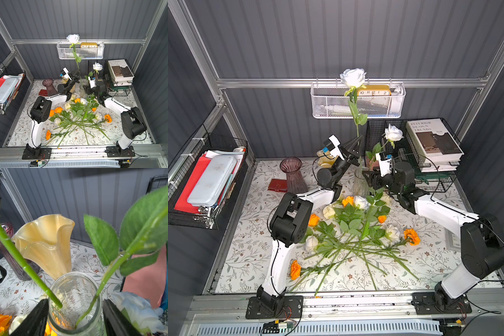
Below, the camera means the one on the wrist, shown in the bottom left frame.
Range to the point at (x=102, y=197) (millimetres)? 333 millimetres from the camera.
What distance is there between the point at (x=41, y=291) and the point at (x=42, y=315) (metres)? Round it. Roughly 0.31 metres in a straight line.
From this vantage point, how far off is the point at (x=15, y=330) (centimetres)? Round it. Close to 6 centimetres.
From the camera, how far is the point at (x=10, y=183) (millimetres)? It's 496 millimetres away.
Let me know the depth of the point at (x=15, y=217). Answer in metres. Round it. The point at (x=15, y=217) sits about 0.59 metres away.
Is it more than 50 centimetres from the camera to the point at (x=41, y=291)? No
